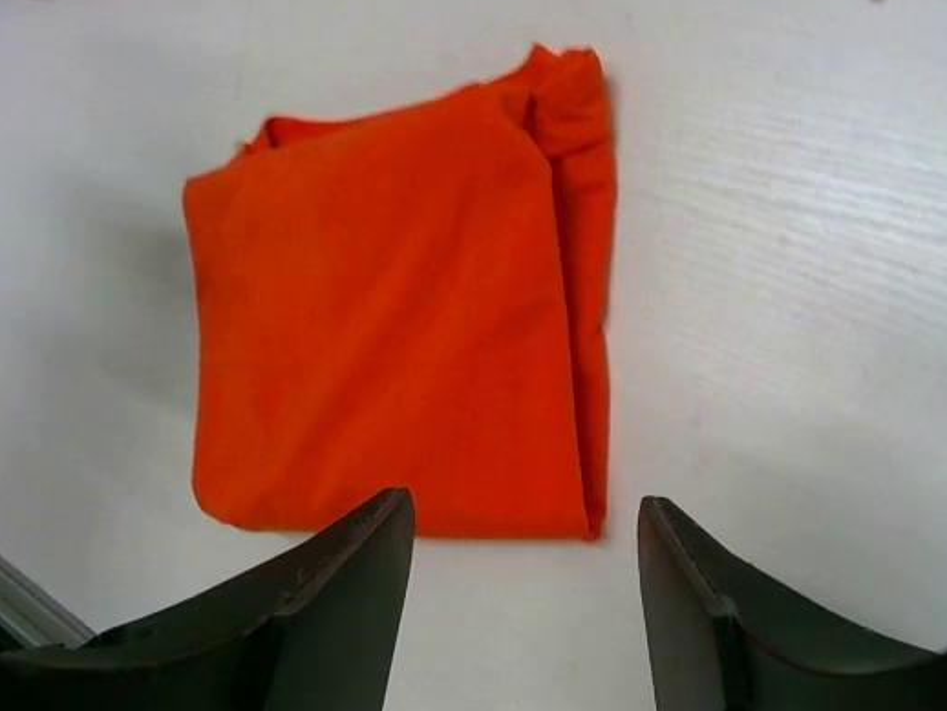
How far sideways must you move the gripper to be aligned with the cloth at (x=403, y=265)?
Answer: 64 mm to the left
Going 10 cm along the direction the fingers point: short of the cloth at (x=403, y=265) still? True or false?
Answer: true
